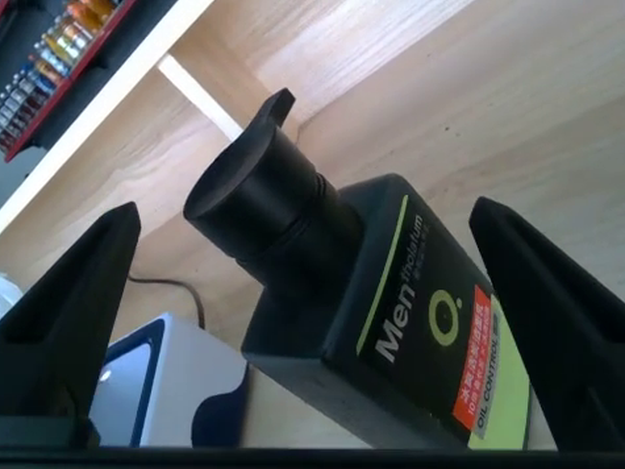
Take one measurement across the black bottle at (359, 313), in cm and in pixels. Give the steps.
Actual size ≈ 6.0 cm
Edges: (298, 395), (434, 215)
Apparent size = √((434 − 298)² + (395 − 215)²) = 226 px
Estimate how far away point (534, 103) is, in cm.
24.9
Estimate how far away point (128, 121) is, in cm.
49.7
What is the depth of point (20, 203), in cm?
46.7
